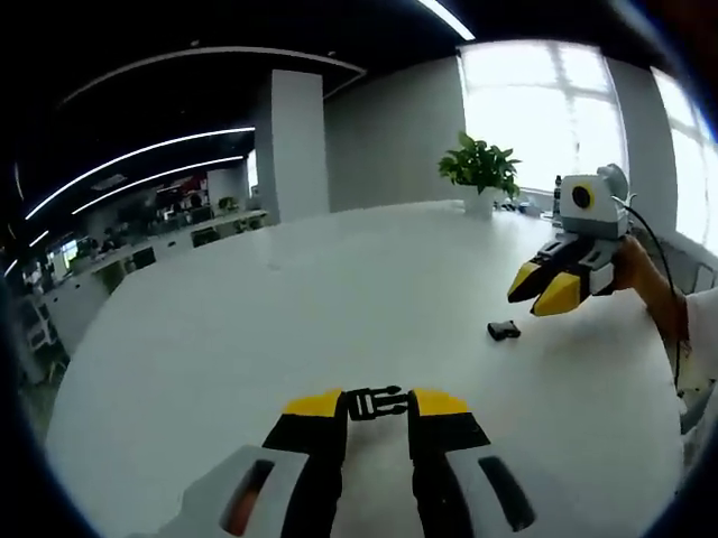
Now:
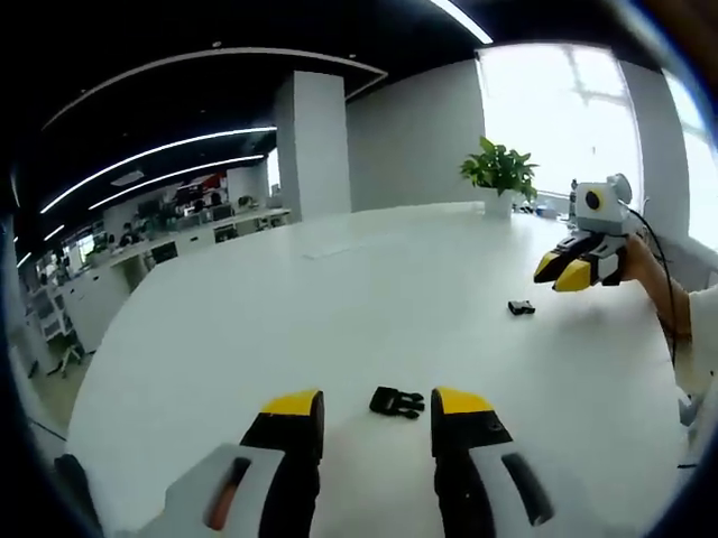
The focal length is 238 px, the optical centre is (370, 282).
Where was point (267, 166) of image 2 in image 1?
[247, 167]
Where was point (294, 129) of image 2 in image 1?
[271, 129]
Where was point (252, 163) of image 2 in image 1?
[232, 164]
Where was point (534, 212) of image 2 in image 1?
[517, 210]
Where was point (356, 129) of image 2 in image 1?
[334, 128]
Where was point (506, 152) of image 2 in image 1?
[487, 148]
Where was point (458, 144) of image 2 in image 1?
[437, 140]
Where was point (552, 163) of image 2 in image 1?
[534, 159]
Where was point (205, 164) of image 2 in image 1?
[185, 166]
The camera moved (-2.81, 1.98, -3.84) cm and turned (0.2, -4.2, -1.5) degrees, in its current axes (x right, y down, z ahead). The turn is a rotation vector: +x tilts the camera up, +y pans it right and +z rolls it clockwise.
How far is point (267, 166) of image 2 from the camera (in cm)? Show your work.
Same point in image 1: (247, 167)
Lens distortion: too large to triangulate
Depth by eye ≈ 487.2 cm
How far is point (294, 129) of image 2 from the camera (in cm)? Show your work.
Same point in image 1: (271, 129)
Lens distortion: too large to triangulate
Depth by eye ≈ 228.4 cm
